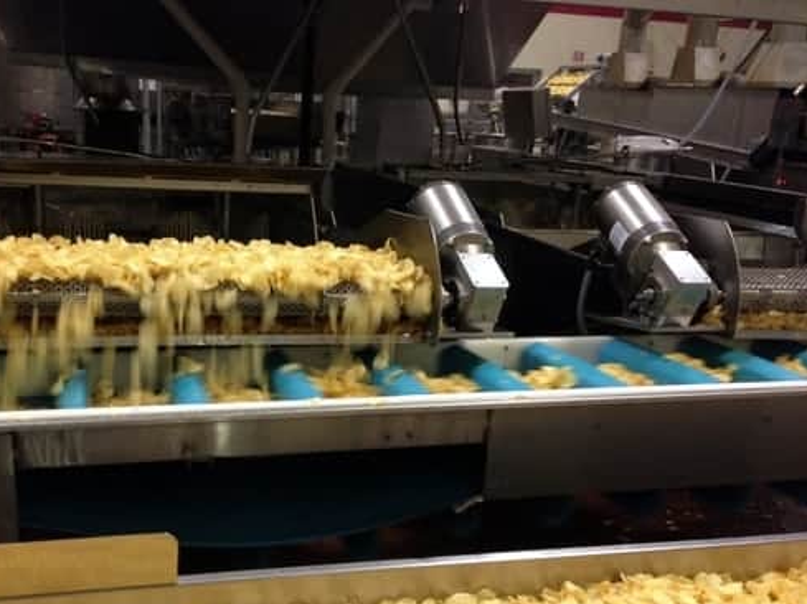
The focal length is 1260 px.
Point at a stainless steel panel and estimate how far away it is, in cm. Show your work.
Location: (246, 438)
Opposite edges: (18, 448), (484, 428)
Apparent size = √((484 − 18)² + (448 − 428)²) = 466 px
True size ≈ 95.6 cm
Distance from the camera = focal length × true size ÷ apparent size = 1260 × 95.6 ÷ 466 = 258.5 cm
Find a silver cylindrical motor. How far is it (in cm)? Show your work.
Location: (462, 256)
Opposite edges: (438, 180), (489, 330)
Apparent size = √((489 − 438)² + (330 − 180)²) = 158 px
True size ≈ 37.7 cm
Distance from the camera = focal length × true size ÷ apparent size = 1260 × 37.7 ÷ 158 = 300.6 cm
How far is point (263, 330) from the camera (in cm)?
284.4
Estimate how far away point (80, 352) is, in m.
2.753
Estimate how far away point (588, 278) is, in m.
3.370
